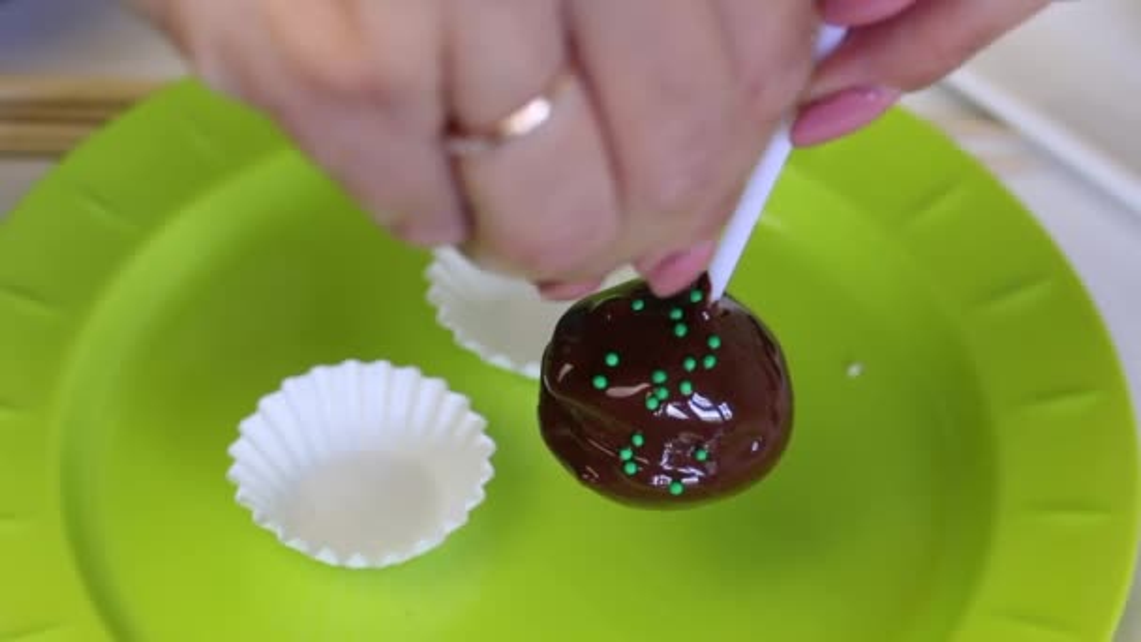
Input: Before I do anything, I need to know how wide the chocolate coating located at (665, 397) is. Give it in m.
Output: The chocolate coating located at (665, 397) measures 0.038 metres across.
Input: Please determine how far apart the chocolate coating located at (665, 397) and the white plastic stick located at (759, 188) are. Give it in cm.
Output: Straight-line distance, the chocolate coating located at (665, 397) to the white plastic stick located at (759, 188): 3.9 centimetres.
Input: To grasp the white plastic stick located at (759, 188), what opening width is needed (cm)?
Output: Edge to edge, the white plastic stick located at (759, 188) spans 0.4 centimetres.
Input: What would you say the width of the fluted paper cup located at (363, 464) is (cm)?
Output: The fluted paper cup located at (363, 464) is approximately 4.6 centimetres in width.
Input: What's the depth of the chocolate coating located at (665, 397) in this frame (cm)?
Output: The z-distance from the camera to the chocolate coating located at (665, 397) is 32.1 centimetres.
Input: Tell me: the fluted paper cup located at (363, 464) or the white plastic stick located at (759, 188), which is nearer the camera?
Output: Out of the fluted paper cup located at (363, 464) and the white plastic stick located at (759, 188), closest to the camera is the white plastic stick.
